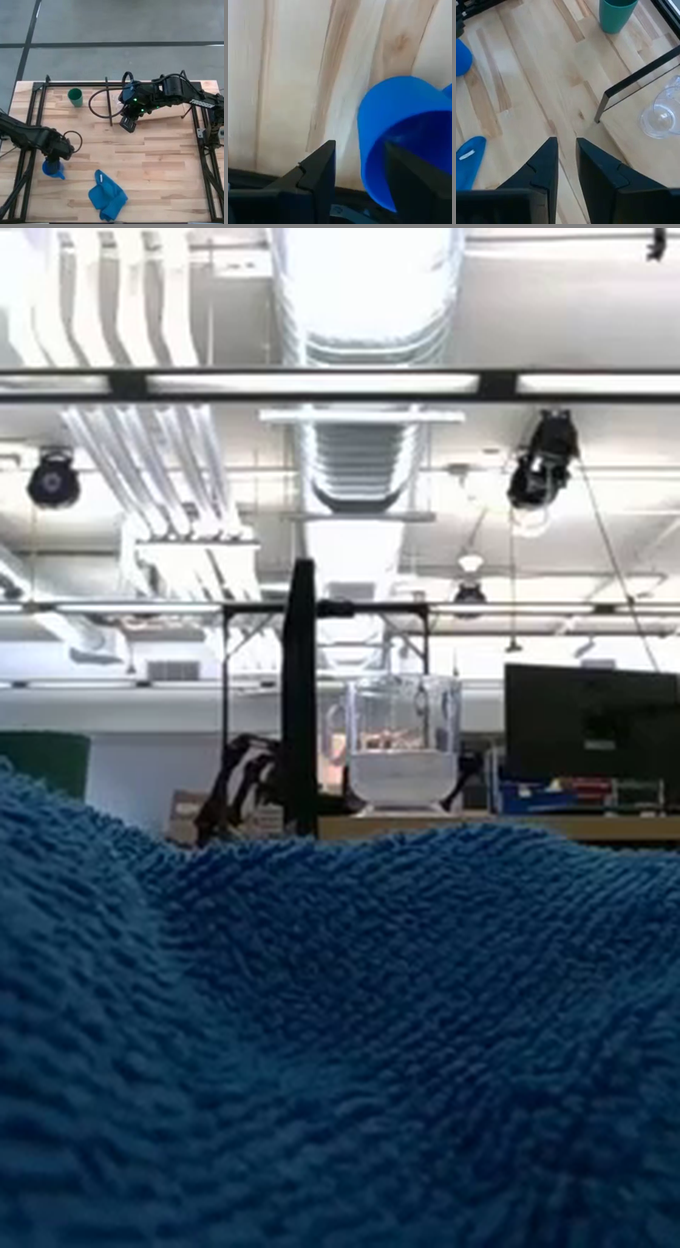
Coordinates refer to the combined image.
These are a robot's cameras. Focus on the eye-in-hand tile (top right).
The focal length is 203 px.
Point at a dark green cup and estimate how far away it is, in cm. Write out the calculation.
Pixel: (616, 14)
Opposite edges: (599, 17), (629, 17)
Span in pixels = 629 - 599 = 30 px
Physical span ~ 6.3 cm
Depth = focal length * physical span / span in pixels = 203 * 6.3 / 30 = 42.6 cm
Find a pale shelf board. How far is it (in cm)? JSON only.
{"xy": [653, 162], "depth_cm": 35.9}
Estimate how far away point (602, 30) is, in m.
0.48
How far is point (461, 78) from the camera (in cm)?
49.6
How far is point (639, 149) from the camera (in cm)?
36.7
